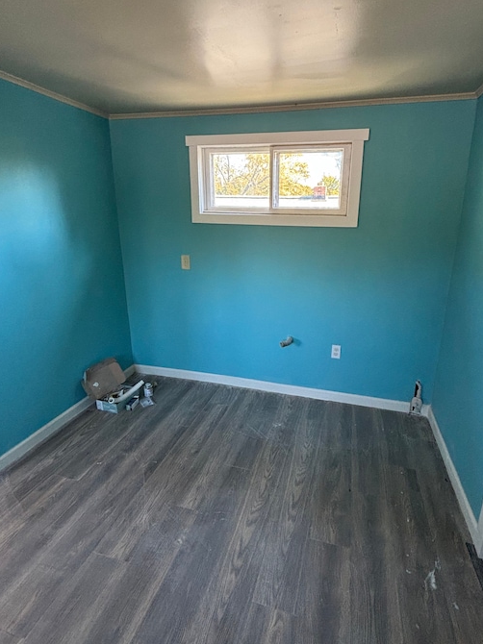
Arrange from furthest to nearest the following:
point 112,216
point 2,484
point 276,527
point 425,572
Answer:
1. point 112,216
2. point 2,484
3. point 276,527
4. point 425,572

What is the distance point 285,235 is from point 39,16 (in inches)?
66.8

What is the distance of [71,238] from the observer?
2.37m

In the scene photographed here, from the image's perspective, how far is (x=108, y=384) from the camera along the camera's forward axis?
9.07 ft

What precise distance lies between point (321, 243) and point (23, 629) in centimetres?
243

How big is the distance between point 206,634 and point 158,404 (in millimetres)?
1652

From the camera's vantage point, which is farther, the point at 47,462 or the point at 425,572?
the point at 47,462

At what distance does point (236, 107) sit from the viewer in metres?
2.20

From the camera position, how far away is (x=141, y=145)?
8.27 feet

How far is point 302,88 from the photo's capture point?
1.81 metres

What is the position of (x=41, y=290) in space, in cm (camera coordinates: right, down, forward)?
(-130, -22, 220)

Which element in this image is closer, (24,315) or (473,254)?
(473,254)

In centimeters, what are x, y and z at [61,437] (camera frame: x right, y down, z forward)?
(-124, 79, 240)

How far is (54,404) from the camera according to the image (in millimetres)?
2424

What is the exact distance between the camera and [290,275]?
2473 millimetres

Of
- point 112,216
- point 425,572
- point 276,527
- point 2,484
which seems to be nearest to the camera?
point 425,572

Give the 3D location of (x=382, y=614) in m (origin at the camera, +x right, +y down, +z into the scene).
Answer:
(0.56, 1.14, 1.30)

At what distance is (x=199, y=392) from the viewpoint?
9.51ft

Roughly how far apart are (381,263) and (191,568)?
2.08 m

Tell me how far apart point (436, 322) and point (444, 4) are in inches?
71.9

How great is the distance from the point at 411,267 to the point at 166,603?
7.46 feet

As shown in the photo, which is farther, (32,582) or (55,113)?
(55,113)

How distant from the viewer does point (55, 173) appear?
7.12ft
